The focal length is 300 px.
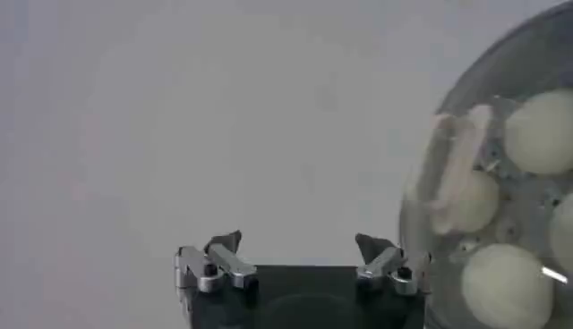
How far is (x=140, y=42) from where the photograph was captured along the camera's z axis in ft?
1.883

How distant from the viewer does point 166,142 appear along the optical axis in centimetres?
59.2

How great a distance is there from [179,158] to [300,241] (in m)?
0.297

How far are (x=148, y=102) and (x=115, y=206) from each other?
0.220 meters

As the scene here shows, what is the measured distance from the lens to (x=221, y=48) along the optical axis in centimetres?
58.4

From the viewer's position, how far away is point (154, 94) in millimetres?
583

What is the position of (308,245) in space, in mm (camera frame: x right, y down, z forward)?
(48, 163, 595)

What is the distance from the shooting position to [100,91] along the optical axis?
1.890 ft

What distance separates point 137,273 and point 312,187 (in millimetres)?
399

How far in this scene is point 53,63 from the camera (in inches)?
22.37

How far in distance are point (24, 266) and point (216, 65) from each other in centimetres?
55.3

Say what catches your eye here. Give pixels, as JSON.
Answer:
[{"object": "steamer", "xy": [466, 81]}]

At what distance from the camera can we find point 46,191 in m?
0.581

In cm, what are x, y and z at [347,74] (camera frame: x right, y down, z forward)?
(12.9, -18.4, 60.1)

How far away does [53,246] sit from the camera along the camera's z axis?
58.7 centimetres
